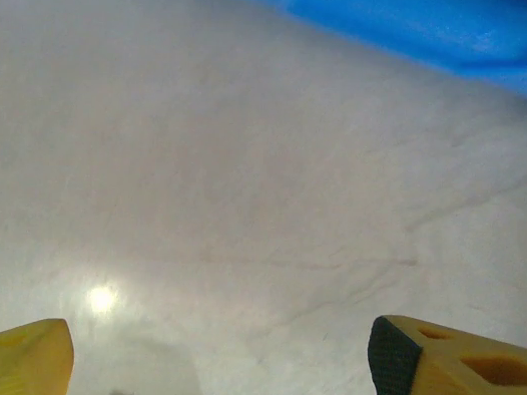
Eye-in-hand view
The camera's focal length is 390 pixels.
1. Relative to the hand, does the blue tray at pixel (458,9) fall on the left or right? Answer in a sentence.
The lateral correction needed for the blue tray at pixel (458,9) is to the right.
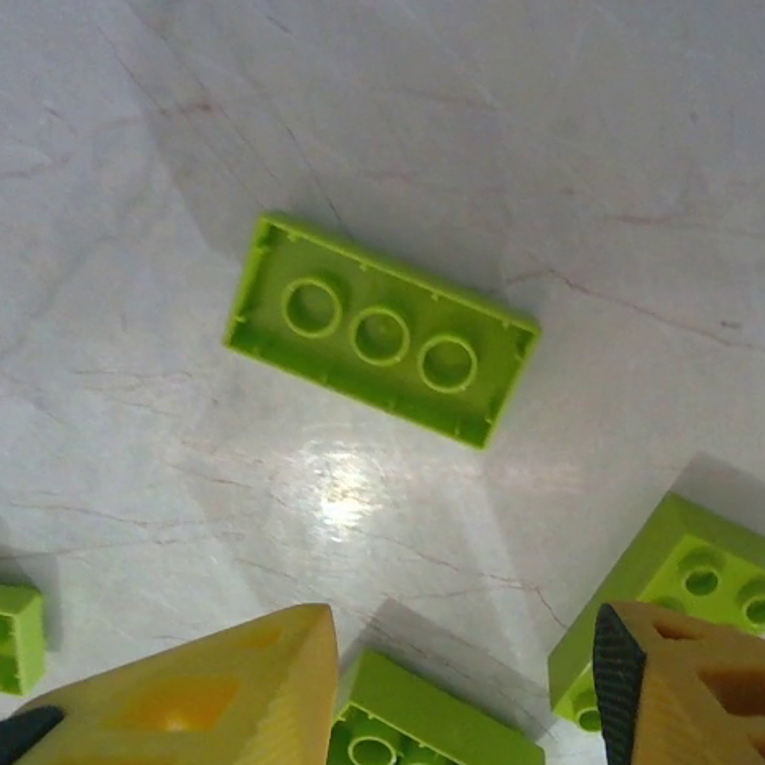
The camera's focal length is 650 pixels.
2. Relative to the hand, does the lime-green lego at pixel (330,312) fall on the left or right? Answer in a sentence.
The lateral correction needed for the lime-green lego at pixel (330,312) is to the left.
